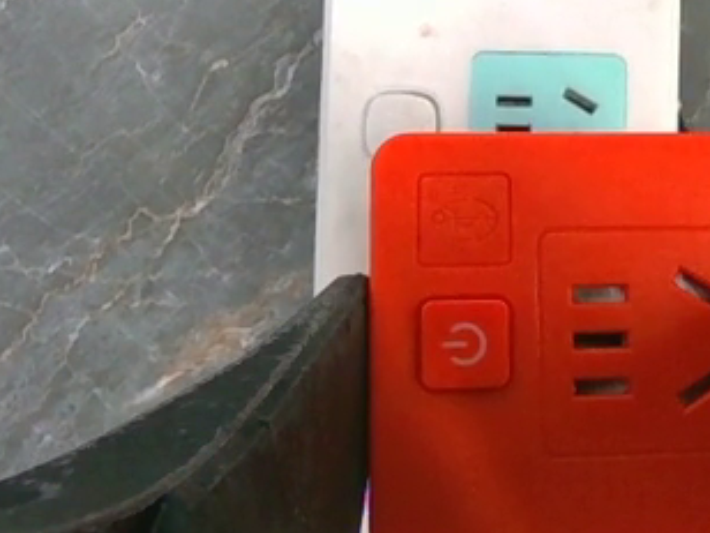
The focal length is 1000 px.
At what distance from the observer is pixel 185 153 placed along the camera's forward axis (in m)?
0.258

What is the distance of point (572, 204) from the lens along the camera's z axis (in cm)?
13.3

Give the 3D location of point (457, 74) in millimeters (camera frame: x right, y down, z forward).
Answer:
(22, -41, 215)

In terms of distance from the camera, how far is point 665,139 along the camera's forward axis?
0.434 feet

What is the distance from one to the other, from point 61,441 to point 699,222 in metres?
0.184

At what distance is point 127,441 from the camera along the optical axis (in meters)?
0.098

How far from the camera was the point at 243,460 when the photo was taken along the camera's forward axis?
93 millimetres

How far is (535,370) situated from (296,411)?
39 mm

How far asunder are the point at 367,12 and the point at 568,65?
0.045m

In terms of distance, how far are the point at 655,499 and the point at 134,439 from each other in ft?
0.230

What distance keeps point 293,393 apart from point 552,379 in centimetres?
4.1

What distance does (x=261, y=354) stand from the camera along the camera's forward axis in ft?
0.390

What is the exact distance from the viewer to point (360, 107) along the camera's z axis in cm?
21.9

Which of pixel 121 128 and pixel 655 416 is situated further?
pixel 121 128

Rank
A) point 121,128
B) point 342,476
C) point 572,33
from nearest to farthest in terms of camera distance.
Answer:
point 342,476
point 572,33
point 121,128

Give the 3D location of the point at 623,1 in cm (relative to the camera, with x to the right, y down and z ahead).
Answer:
(5.8, -5.8, 20.8)

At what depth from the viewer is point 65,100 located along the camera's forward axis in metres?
0.263

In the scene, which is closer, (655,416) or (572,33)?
(655,416)

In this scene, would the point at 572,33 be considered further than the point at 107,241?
No

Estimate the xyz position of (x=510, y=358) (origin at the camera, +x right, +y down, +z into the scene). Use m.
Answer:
(0.021, 0.012, 0.133)

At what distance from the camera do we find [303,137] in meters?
0.252

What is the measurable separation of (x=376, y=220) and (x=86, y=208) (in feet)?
0.463

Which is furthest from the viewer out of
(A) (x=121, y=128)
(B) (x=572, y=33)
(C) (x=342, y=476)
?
(A) (x=121, y=128)
